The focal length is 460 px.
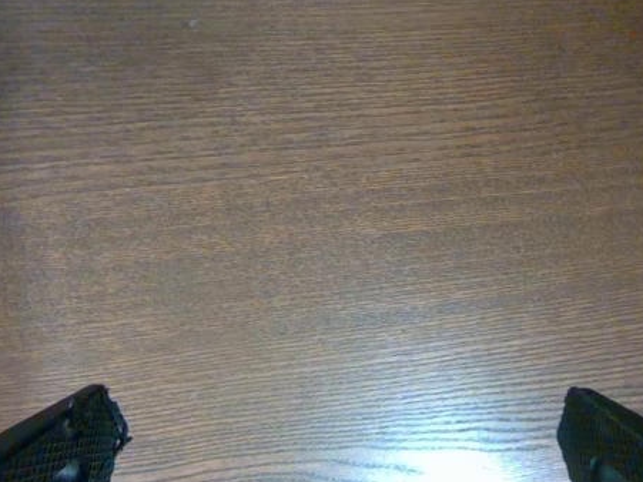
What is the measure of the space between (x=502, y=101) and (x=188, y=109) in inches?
6.86

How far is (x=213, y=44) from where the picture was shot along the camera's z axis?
24.2 cm

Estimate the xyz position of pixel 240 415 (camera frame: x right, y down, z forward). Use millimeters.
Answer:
(-42, 91, 242)

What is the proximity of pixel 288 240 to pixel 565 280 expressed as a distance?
0.163 metres

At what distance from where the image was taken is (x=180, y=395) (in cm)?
23.9

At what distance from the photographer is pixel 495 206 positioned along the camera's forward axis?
0.854 ft

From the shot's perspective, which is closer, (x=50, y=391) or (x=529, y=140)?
(x=50, y=391)

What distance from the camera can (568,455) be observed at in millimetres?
91

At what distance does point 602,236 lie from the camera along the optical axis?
0.881 feet

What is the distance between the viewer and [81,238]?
23.4cm

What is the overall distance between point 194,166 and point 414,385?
167mm

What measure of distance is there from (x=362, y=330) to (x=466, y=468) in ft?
0.328

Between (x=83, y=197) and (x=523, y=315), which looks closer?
(x=83, y=197)

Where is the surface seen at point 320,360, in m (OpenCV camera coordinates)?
(0.000, 0.064, 0.247)

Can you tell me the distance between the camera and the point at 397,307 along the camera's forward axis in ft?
0.830

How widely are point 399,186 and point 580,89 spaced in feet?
0.416

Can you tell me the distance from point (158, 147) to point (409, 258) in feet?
0.475

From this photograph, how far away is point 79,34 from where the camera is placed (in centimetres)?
23.4

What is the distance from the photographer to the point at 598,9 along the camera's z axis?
0.886 feet

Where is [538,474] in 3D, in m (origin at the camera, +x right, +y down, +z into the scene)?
(0.126, 0.135, 0.262)
